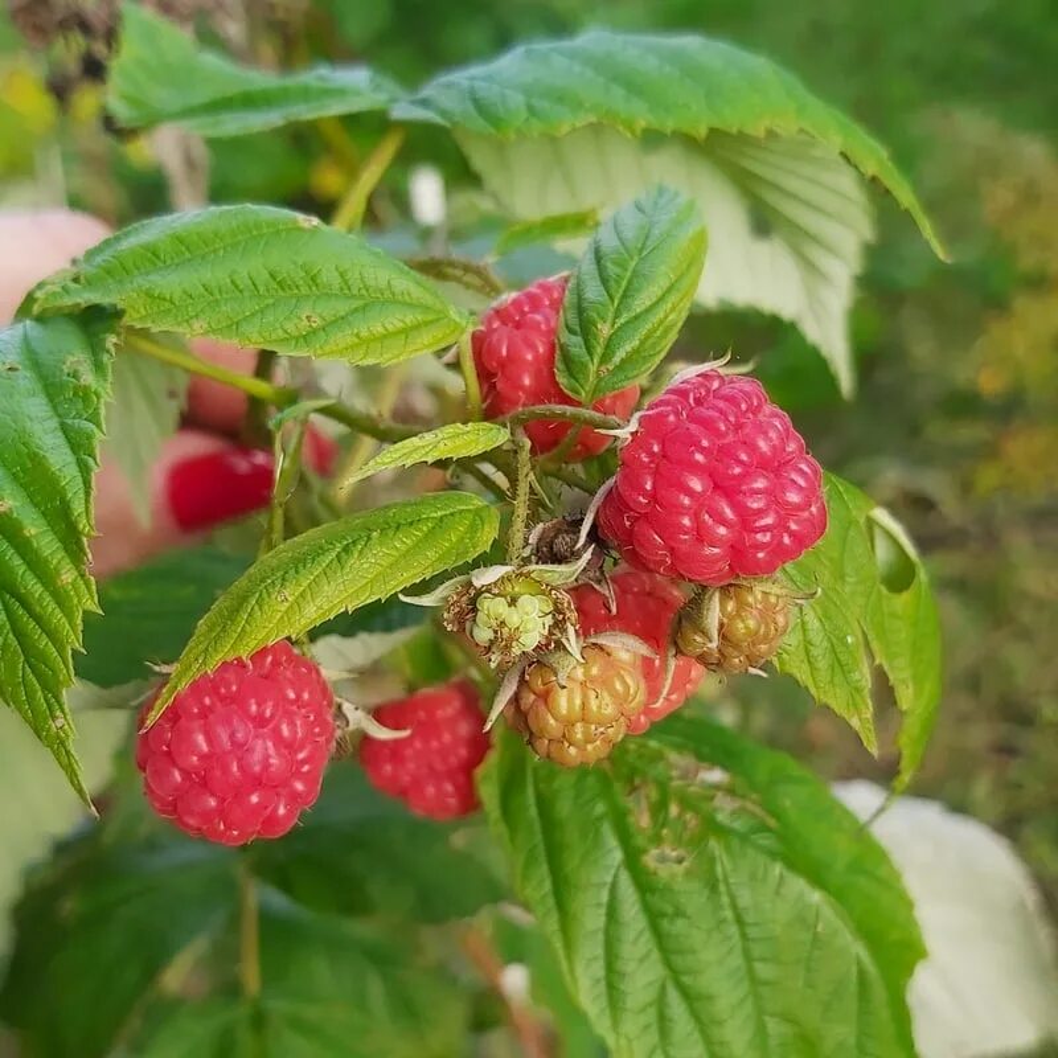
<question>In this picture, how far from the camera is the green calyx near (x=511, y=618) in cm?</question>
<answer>About 14.0 centimetres from the camera.</answer>
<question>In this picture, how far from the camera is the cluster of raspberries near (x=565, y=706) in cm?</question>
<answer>About 14.5 centimetres from the camera.</answer>
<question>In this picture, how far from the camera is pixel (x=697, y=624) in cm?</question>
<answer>About 14.8 centimetres from the camera.</answer>
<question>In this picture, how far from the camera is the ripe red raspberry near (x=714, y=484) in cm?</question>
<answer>About 14.4 centimetres from the camera.</answer>
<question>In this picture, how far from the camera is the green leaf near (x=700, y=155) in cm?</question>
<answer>About 22.6 centimetres from the camera.</answer>
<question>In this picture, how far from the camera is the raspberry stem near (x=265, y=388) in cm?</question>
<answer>About 17.6 centimetres from the camera.</answer>
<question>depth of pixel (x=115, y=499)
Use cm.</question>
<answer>26.3 centimetres from the camera.</answer>
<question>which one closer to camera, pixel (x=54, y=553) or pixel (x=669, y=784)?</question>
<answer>Pixel (x=54, y=553), it seems.</answer>
